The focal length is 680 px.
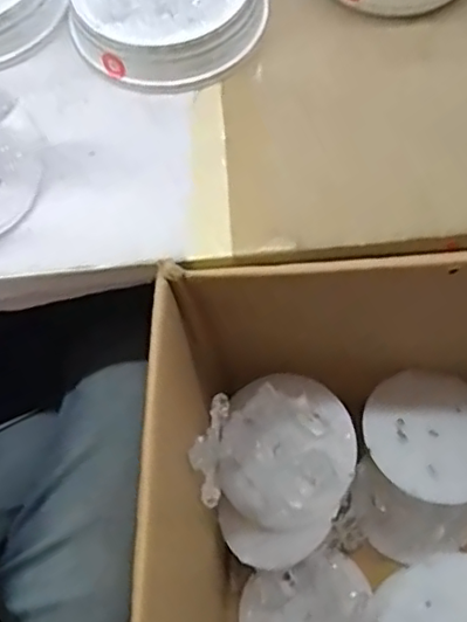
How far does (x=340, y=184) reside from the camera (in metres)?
0.494

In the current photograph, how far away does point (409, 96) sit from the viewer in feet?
1.664

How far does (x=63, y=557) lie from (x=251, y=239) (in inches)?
11.13

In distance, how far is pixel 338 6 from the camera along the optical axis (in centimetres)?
54.0

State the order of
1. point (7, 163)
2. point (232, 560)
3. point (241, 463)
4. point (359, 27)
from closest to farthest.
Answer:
point (7, 163) → point (359, 27) → point (241, 463) → point (232, 560)

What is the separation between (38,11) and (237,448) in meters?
0.382

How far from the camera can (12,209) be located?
485 mm

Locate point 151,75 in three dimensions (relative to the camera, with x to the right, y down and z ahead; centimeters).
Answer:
(-6.0, -17.5, 51.8)

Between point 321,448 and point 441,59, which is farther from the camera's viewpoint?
point 321,448

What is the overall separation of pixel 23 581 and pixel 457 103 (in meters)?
0.492

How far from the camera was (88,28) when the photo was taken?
0.507m

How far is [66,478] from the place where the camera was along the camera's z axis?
547 millimetres

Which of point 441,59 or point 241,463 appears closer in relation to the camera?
point 441,59

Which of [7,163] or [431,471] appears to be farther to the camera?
[431,471]

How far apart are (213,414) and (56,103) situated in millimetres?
268

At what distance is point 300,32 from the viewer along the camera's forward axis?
0.530m

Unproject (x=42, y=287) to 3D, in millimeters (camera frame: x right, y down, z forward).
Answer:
(-130, -16, 482)

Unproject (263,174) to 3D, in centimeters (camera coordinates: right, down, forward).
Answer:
(2.3, -9.8, 49.5)

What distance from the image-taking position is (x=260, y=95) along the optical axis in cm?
51.2

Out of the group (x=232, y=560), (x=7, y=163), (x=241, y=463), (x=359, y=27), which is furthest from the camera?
(x=232, y=560)

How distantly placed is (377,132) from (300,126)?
57 millimetres

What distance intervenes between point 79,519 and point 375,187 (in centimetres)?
33.7

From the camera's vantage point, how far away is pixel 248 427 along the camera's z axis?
587mm
